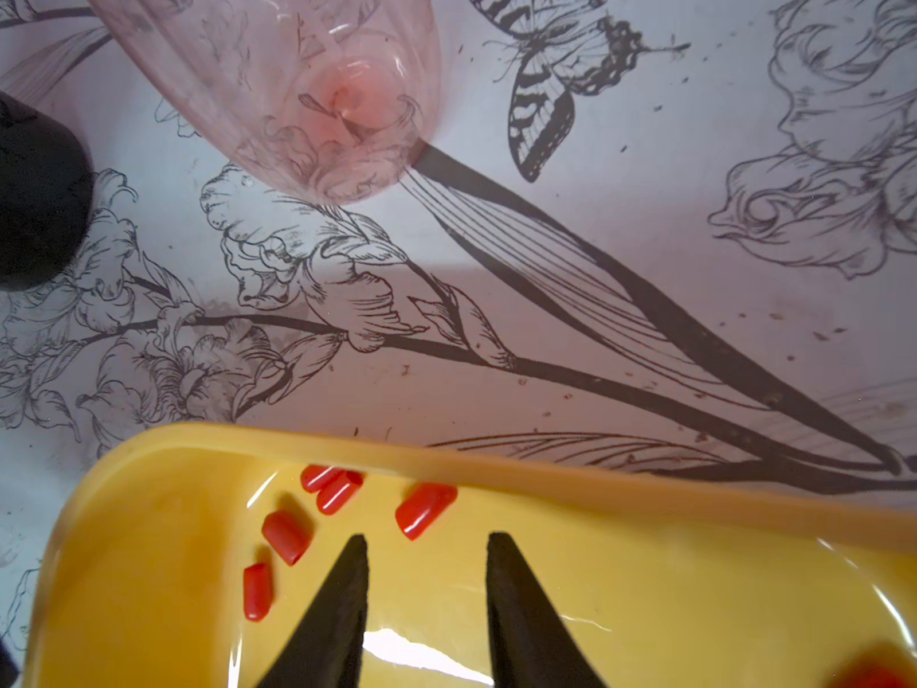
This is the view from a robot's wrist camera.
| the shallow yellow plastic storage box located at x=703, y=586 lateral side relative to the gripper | right |
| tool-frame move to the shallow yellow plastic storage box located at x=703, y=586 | 0.083 m right, 0.028 m down and 0.012 m forward |
